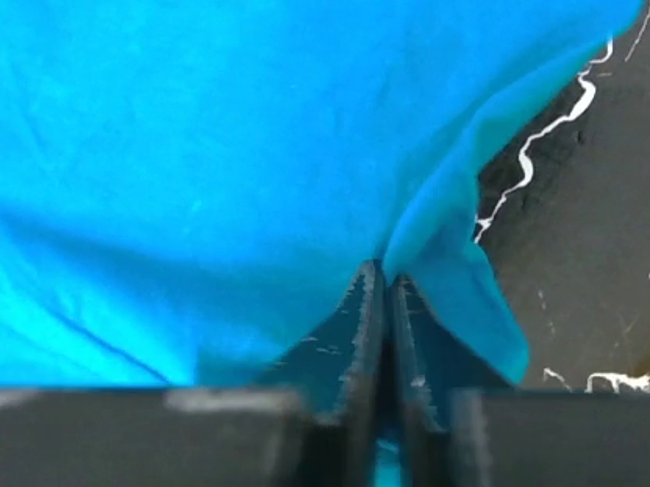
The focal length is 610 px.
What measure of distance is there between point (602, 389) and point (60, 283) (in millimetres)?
143

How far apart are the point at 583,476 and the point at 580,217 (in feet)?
0.43

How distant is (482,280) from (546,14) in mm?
67

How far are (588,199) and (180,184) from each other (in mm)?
101

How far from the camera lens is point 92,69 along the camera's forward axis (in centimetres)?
14.4

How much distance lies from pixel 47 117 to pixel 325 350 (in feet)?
0.31

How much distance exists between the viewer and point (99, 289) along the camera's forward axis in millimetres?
156

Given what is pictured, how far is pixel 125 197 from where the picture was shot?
0.15 metres

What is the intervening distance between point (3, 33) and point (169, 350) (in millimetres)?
83

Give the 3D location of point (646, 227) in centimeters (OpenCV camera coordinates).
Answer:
(8.3, -0.4, 15.0)

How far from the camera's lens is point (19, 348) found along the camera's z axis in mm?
162

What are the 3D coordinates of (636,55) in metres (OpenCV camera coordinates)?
(0.076, -0.046, 0.139)

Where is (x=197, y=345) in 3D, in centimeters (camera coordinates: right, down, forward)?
(-3.1, 2.5, 15.8)

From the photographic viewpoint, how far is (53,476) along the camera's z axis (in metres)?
0.03

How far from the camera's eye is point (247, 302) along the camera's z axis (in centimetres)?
15.6

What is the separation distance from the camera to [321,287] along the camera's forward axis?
0.15 metres

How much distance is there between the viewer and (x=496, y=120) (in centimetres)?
14.1

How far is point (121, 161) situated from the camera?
5.87 inches

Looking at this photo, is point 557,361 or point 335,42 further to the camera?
point 557,361
